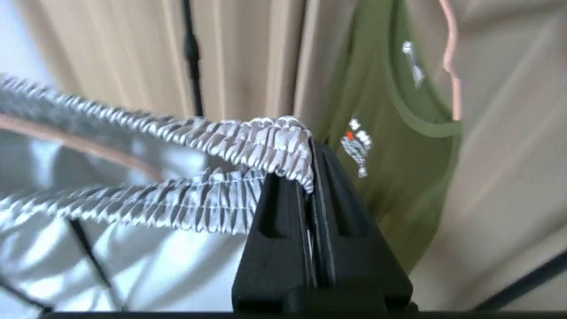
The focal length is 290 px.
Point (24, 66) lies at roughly 112.7 centimeters from the camera.
